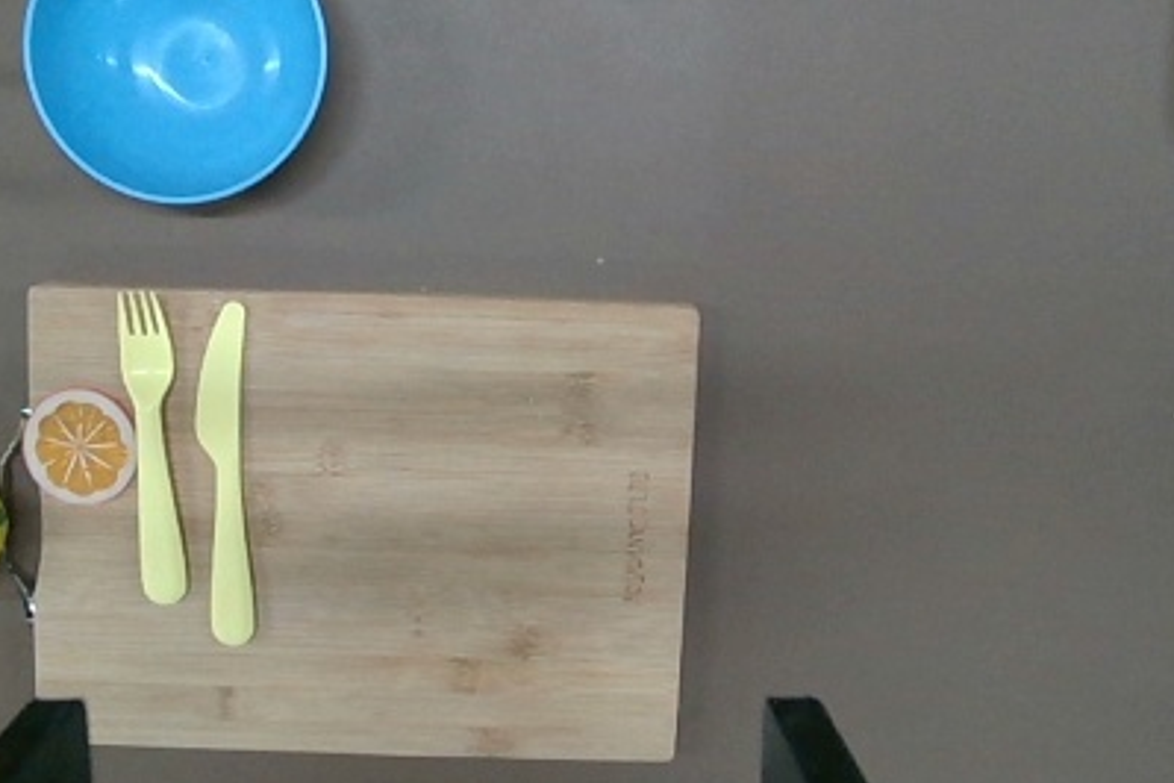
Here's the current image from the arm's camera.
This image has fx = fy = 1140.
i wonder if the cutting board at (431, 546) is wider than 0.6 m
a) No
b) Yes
a
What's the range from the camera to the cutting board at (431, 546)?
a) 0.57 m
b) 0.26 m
a
